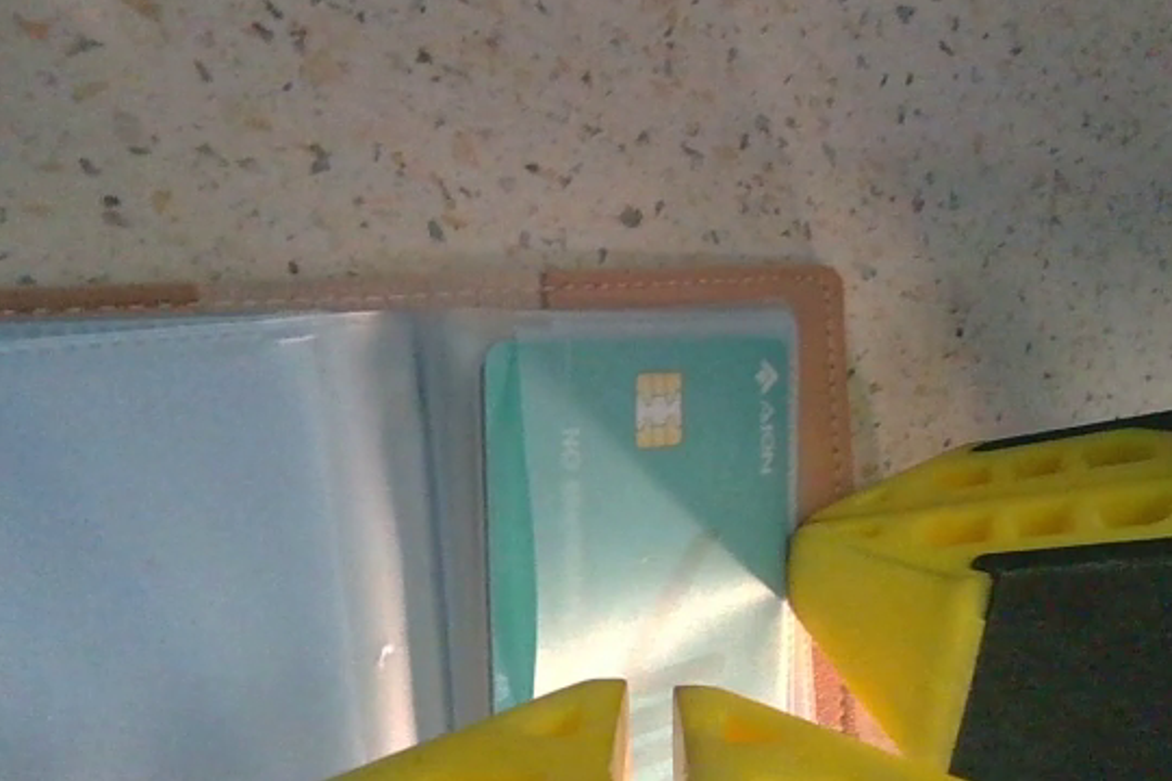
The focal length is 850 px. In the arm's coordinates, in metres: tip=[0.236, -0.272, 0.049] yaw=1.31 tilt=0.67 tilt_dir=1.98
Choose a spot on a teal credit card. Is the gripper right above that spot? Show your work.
Teal credit card: pixel (641, 452)
Going straight down, the gripper lands at: (527, 642)
Offset right in the image ≈ 0.018 m
Offset up in the image ≈ 0.026 m
Image right, in the arm's axes = (cos(yaw), sin(yaw)) = (cos(1.31), sin(1.31)) = (0.258, 0.966)
Image up, in the arm's axes = (-sin(yaw), cos(yaw)) = (-0.966, 0.258)
Move = offset right * image right + offset up * image up = 0.018 * (0.258, 0.966) + 0.026 * (-0.966, 0.258) = (-0.020, 0.024) m
Goal = tip + move = (0.236, -0.272) + (-0.020, 0.024) = (0.216, -0.248) m
Length of the move = sqrt((-0.020)^2 + 0.024^2) = 0.031 m
Lined up (within 0.02 m)? 0.031 >= 0.02, so no
